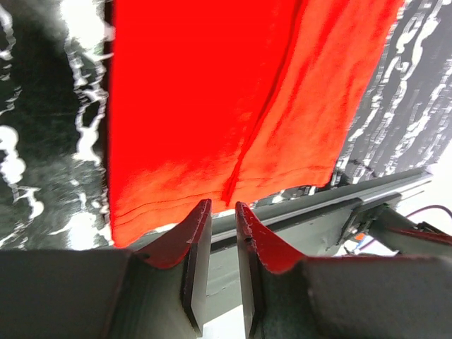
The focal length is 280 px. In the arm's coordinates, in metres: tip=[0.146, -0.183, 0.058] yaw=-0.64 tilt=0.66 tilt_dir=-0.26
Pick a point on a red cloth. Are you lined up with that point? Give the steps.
Red cloth: pixel (236, 94)
Spot straight below the gripper: (183, 168)
Offset right in the image ≈ 0.041 m
Offset up in the image ≈ 0.040 m
Image right, in the arm's axes = (cos(yaw), sin(yaw)) = (cos(-0.64), sin(-0.64)) = (0.802, -0.597)
Image up, in the arm's axes = (-sin(yaw), cos(yaw)) = (0.597, 0.802)
Move = offset right · image right + offset up · image up = 0.041 · (0.802, -0.597) + 0.040 · (0.597, 0.802) = (0.057, 0.008) m
New position = tip + move = (0.146, -0.183) + (0.057, 0.008) = (0.203, -0.175) m
Length of the move = √(0.057² + 0.008²) = 0.058 m
Lined up (within 0.02 m)? 0.058 ≥ 0.02, so no
